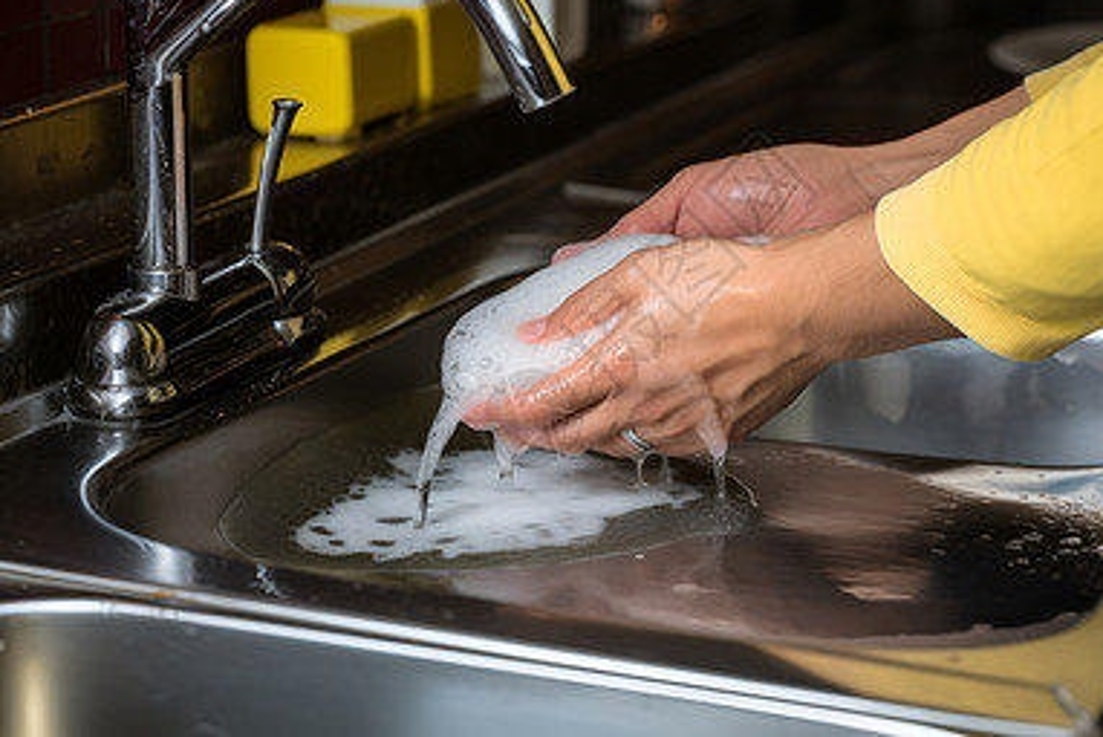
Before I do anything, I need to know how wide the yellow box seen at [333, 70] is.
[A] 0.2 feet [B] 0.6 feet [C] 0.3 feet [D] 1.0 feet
C
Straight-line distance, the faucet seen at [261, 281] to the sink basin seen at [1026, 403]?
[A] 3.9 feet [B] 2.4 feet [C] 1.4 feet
C
